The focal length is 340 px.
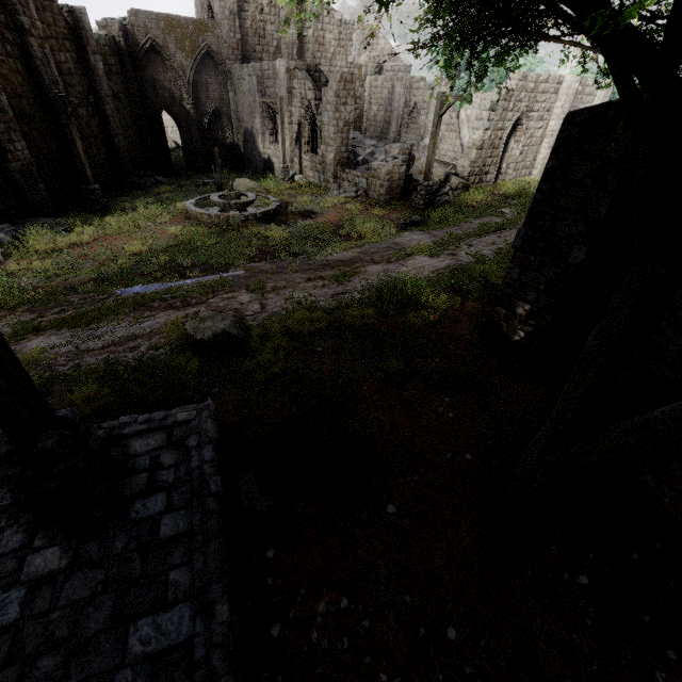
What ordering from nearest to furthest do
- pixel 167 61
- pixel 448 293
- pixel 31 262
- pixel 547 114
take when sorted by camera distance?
1. pixel 448 293
2. pixel 31 262
3. pixel 547 114
4. pixel 167 61

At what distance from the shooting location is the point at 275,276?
35.0 ft

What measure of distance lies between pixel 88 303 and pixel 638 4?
1126 centimetres

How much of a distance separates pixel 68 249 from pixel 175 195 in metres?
9.45

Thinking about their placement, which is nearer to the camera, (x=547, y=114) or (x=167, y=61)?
(x=547, y=114)

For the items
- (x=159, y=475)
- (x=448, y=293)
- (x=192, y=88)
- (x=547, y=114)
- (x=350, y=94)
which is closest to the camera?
(x=159, y=475)

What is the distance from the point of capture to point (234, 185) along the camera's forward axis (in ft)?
61.7

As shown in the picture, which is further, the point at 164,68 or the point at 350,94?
the point at 164,68

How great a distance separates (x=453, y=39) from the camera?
342 centimetres

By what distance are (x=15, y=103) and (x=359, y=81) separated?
29.7 m

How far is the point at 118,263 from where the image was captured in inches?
436

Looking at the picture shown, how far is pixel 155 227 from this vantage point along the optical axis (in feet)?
47.4

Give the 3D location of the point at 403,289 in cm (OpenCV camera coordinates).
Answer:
(184, -153, 1007)

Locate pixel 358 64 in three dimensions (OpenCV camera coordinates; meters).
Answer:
(1.71, -26.96, 33.25)

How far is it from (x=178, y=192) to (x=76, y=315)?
49.0 feet

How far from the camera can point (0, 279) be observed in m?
10.2

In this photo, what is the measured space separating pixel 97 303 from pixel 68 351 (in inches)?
78.0

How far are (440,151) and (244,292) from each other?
2820 centimetres

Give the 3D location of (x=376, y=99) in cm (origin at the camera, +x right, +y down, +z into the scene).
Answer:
(360, -2435, 3441)

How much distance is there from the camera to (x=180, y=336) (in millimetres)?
7473

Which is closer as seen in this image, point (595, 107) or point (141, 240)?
point (595, 107)

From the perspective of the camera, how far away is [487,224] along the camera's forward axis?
1520 centimetres

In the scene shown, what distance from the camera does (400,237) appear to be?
44.6 feet
